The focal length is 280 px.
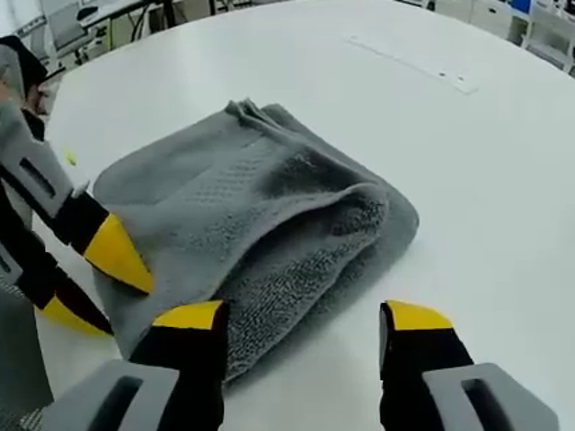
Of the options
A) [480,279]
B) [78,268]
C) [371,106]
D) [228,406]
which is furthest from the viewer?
[371,106]

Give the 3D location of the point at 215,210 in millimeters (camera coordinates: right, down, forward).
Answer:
(-42, -3, 161)

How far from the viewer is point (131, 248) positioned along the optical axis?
138 mm

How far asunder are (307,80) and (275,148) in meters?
0.205

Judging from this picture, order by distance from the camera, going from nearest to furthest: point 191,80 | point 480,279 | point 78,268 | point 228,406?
point 228,406 < point 480,279 < point 78,268 < point 191,80

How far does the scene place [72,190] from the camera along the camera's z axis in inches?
4.48

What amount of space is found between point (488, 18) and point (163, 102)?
264.4cm

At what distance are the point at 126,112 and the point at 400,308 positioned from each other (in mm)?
405

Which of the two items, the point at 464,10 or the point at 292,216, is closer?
the point at 292,216

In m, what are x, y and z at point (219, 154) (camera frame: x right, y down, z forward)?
(-0.052, -0.046, 0.209)

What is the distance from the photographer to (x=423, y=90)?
0.330m

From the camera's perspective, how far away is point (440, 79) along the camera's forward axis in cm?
35.2

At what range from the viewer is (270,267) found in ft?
0.456

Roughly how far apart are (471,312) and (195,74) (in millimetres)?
463

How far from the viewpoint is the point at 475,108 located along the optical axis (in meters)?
0.300

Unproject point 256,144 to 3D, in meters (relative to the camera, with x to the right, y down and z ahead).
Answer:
(-0.023, -0.053, 0.208)

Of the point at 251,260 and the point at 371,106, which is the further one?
the point at 371,106

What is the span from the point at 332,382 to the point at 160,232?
0.437ft

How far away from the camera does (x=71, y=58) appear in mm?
2464

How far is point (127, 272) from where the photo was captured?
13.7 centimetres

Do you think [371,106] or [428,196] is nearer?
[428,196]

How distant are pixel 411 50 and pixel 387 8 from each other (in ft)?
1.519

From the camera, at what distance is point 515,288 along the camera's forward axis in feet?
0.512
